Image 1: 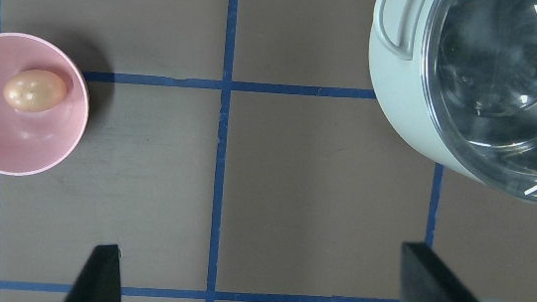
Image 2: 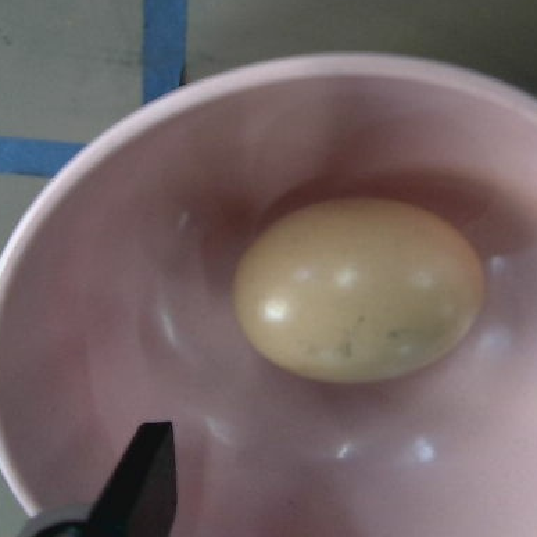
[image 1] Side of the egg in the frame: left.
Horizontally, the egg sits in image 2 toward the right.
